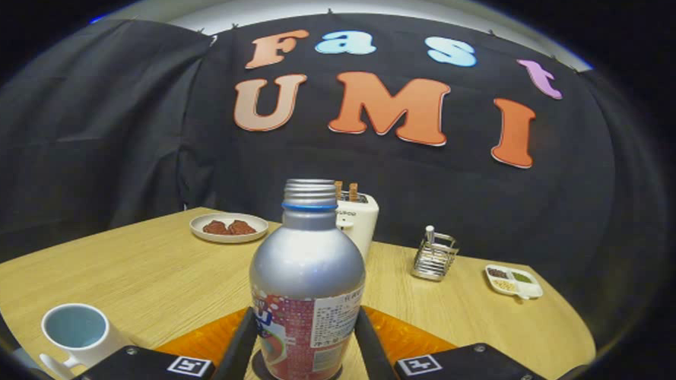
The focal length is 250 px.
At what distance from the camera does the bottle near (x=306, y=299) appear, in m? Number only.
0.099
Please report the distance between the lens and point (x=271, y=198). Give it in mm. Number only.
868
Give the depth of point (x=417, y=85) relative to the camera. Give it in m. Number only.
0.698
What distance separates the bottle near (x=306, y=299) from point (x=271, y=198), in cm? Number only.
80.2
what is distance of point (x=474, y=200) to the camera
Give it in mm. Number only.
651
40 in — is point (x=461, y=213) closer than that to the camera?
Yes
